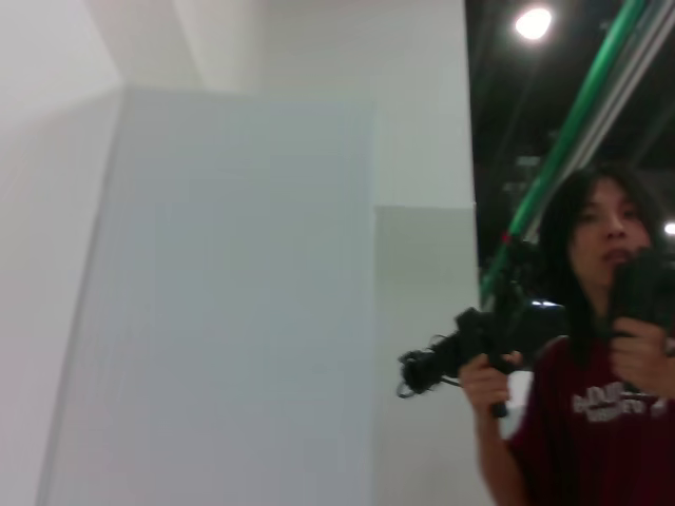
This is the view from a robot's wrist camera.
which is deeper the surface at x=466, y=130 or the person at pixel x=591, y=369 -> The surface at x=466, y=130
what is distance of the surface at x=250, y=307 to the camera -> 870 mm
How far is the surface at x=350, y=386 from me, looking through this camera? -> 836 mm
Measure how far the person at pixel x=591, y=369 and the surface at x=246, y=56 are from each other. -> 1546 mm
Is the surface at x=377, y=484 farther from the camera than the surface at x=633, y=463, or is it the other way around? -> The surface at x=377, y=484
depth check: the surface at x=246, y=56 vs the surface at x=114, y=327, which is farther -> The surface at x=246, y=56
